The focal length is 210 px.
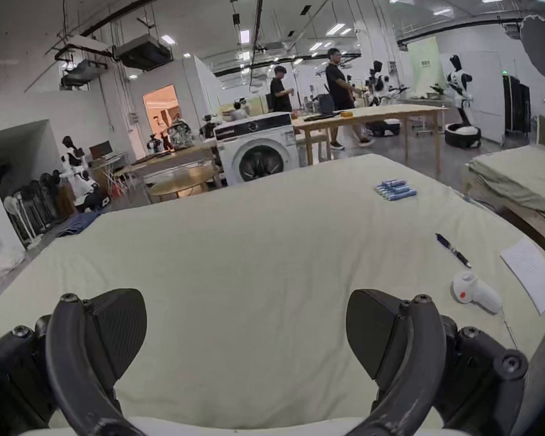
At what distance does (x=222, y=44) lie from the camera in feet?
20.02

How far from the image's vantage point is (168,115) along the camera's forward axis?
17.926 ft

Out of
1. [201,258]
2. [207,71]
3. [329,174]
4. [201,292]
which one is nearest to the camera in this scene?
[201,292]

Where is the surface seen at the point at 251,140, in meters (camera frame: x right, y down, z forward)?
(-0.148, -0.575, 1.452)

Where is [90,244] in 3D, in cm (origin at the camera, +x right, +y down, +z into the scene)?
(-83.4, 15.2, 70.7)

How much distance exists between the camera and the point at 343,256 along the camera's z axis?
48.9cm

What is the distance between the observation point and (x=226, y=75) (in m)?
6.90

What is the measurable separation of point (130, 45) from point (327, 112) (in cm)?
519.2

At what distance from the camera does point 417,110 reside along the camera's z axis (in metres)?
1.49

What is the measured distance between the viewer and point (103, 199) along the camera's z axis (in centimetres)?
301.8

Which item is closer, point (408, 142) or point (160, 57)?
point (408, 142)

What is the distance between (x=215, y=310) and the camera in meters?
0.41

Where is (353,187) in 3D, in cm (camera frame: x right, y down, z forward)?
(32.4, -11.3, 78.4)

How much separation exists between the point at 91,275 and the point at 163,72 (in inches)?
267.40

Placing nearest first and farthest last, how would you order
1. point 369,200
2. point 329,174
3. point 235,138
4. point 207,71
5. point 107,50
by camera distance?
point 369,200, point 329,174, point 235,138, point 107,50, point 207,71

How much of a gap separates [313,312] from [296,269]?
126 millimetres

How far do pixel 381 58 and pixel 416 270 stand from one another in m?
7.02

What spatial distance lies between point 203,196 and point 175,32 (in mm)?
8582

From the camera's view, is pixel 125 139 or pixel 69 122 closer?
pixel 69 122

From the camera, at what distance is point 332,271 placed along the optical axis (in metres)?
0.46

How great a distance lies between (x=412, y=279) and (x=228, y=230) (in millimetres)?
558

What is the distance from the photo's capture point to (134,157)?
502.6cm
